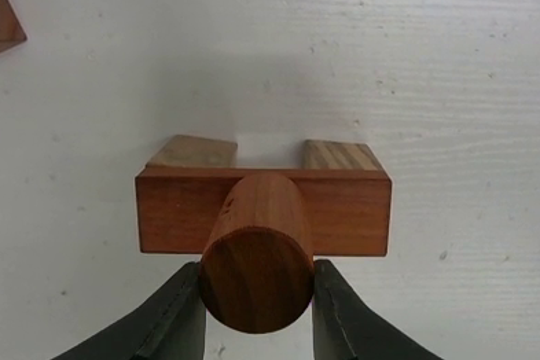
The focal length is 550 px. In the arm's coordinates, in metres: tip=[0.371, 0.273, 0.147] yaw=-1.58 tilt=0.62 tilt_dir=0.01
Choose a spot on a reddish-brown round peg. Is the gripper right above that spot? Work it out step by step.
Reddish-brown round peg: pixel (256, 267)
Spot straight below the gripper: (259, 271)
Offset right in the image ≈ 0.000 m
Offset up in the image ≈ 0.007 m
Image right, in the arm's axes = (cos(yaw), sin(yaw)) = (cos(-1.58), sin(-1.58)) = (-0.009, -1.000)
Image up, in the arm's axes = (-sin(yaw), cos(yaw)) = (1.000, -0.009)
Move = offset right · image right + offset up · image up = 0.000 · (-0.009, -1.000) + 0.007 · (1.000, -0.009) = (0.007, 0.000) m
Goal = tip + move = (0.371, 0.273) + (0.007, 0.000) = (0.378, 0.273) m
Distance to move = √(0.007² + 0.000²) = 0.007 m
Lined up (within 0.02 m)? 0.007 < 0.02, so yes
